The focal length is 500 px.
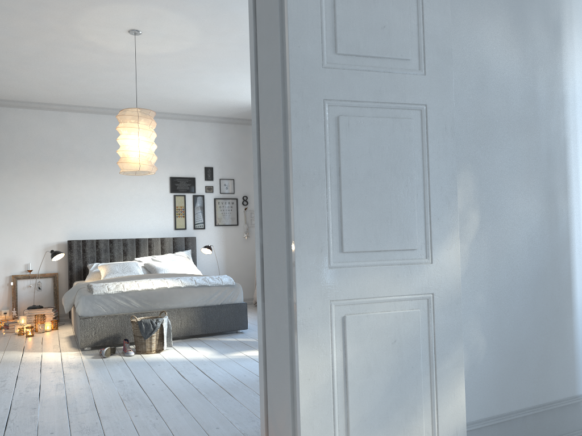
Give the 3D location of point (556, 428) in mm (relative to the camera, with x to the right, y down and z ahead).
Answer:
(1256, 954, 2382)

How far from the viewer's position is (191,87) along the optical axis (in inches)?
236

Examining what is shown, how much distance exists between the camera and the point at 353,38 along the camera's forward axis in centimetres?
184

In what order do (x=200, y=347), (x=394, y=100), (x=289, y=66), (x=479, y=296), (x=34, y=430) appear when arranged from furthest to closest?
1. (x=200, y=347)
2. (x=34, y=430)
3. (x=479, y=296)
4. (x=394, y=100)
5. (x=289, y=66)

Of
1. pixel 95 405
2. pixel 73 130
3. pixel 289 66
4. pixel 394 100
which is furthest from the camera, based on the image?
pixel 73 130

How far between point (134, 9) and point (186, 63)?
125cm

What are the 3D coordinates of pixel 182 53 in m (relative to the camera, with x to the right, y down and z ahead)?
(-1.06, -1.69, 4.90)

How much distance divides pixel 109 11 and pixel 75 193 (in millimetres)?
3311

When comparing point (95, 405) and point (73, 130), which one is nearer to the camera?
point (95, 405)

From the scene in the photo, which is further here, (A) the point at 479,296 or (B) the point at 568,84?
(B) the point at 568,84

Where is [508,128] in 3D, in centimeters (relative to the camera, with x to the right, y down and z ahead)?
(100, -46, 233)

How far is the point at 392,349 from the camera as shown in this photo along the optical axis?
185 centimetres

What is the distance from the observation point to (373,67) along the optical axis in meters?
1.86

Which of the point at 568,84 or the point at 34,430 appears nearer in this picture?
the point at 568,84

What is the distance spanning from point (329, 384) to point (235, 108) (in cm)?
575

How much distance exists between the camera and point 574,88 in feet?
8.34

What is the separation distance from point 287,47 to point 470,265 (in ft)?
3.96

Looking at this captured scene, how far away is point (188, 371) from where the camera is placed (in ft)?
12.6

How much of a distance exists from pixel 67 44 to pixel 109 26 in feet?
2.06

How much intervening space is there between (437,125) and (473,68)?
1.67 ft

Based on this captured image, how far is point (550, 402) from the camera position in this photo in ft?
7.83

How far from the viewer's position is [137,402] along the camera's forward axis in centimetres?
312

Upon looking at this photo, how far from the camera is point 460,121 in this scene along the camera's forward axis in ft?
7.21
